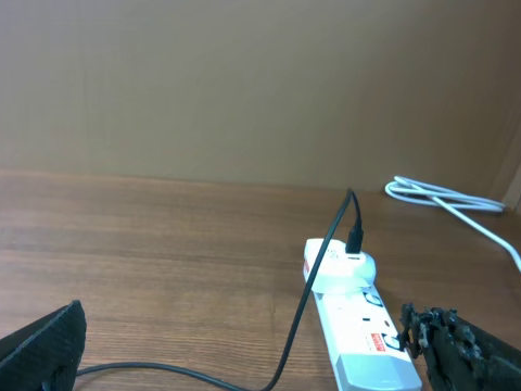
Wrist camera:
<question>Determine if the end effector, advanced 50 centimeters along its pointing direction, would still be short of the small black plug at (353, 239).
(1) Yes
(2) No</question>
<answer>(2) No</answer>
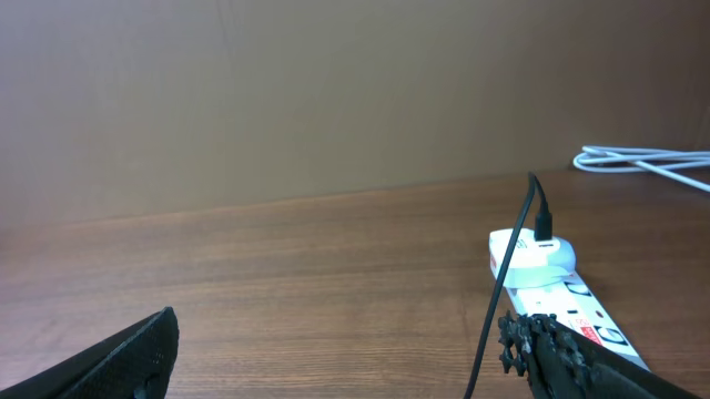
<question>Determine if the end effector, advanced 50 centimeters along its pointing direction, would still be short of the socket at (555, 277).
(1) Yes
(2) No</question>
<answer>(2) No</answer>
